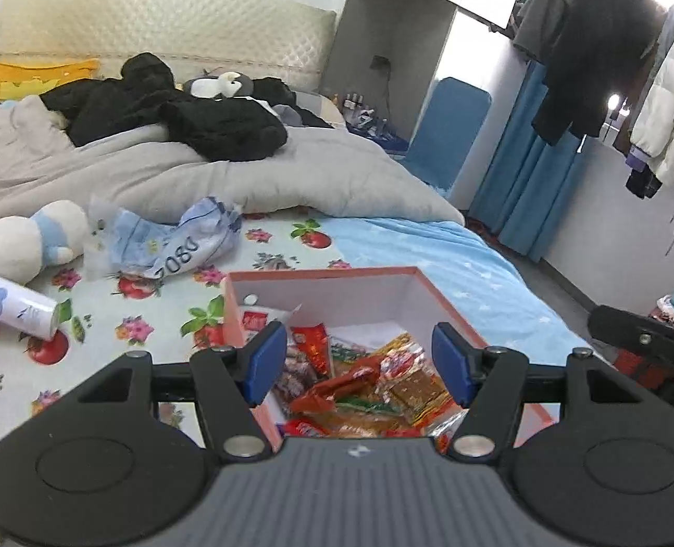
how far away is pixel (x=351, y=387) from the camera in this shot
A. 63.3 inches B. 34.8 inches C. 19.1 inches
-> C
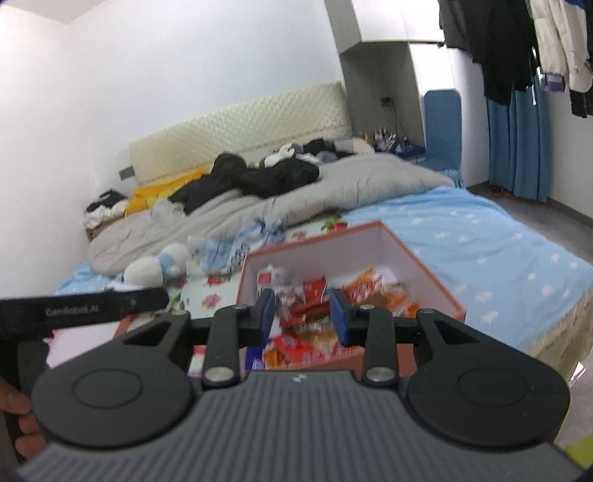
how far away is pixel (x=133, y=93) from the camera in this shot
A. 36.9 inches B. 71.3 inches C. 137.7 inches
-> B
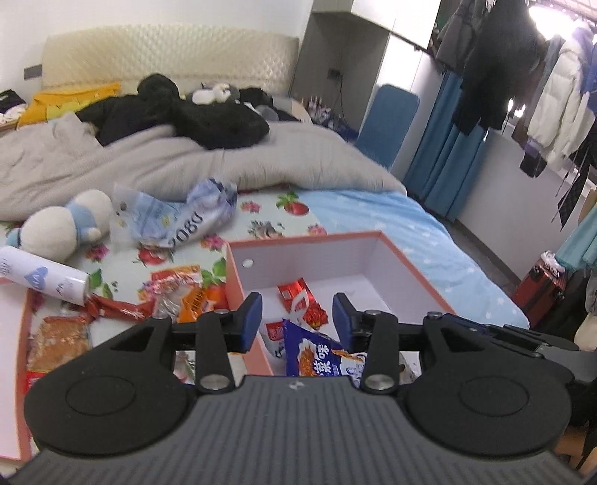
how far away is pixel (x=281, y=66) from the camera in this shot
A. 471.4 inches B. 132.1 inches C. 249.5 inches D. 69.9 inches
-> D
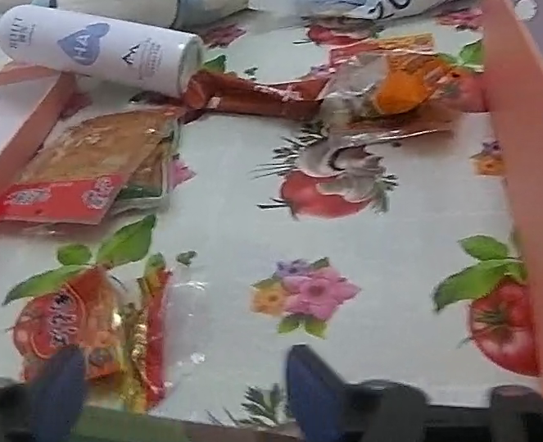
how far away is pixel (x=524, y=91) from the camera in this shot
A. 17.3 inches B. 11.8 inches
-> B
